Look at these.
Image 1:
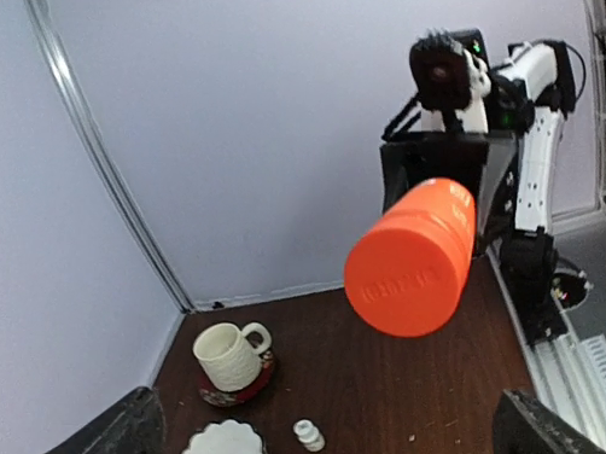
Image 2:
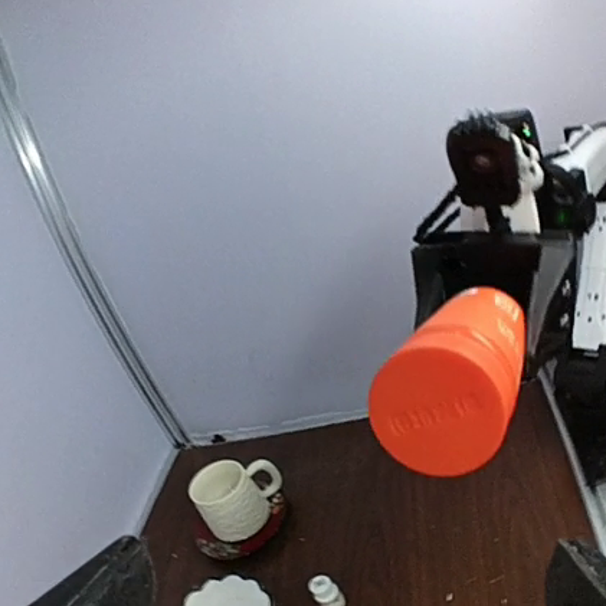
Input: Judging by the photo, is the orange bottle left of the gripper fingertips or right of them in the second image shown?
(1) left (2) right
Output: 2
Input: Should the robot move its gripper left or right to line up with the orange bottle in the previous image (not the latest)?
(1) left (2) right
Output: 2
